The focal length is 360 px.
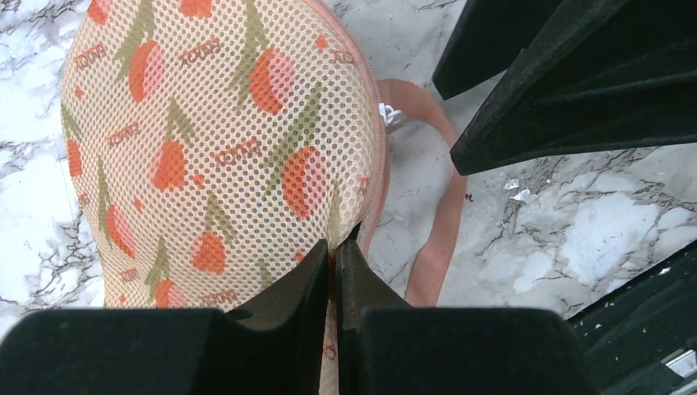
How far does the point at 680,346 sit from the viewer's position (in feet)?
0.658

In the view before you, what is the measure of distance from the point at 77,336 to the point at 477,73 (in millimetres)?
159

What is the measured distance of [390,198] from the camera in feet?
0.688

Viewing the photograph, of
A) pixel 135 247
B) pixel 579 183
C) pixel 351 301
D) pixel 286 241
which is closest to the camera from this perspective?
pixel 351 301

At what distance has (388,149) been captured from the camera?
208 mm

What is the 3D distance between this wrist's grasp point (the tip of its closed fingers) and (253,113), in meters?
0.066

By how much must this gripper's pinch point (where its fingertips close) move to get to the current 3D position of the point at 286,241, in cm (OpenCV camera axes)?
(-2.1, -0.2, 0.4)

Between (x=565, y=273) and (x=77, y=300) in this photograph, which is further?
(x=77, y=300)

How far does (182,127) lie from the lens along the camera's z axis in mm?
160

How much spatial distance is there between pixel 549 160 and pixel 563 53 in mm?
127

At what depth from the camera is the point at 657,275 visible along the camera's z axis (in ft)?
0.658

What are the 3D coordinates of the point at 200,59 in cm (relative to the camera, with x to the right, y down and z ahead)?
(-6.8, -6.5, 16.0)

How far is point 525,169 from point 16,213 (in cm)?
31.9

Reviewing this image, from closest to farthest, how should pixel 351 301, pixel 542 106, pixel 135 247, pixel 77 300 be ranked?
pixel 351 301 < pixel 542 106 < pixel 135 247 < pixel 77 300

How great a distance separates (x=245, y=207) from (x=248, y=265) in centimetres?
2.6

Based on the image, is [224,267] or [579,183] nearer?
[224,267]

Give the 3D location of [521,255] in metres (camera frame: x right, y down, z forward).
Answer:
(0.098, 0.031, 0.205)

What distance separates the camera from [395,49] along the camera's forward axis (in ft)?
0.672

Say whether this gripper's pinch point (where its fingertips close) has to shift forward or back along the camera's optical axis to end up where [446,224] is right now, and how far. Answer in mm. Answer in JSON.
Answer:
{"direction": "forward", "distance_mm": 58}

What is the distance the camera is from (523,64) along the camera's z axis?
9.8cm

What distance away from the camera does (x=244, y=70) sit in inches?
6.07

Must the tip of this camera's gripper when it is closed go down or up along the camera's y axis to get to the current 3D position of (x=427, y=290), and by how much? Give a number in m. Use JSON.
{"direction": "down", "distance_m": 0.034}

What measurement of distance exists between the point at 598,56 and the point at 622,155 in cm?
13.8

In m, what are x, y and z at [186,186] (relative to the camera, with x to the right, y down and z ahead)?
(-0.074, -0.007, 0.159)

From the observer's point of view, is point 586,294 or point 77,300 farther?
point 77,300

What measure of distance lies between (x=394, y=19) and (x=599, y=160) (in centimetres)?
14.1

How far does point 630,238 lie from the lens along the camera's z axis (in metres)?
0.200
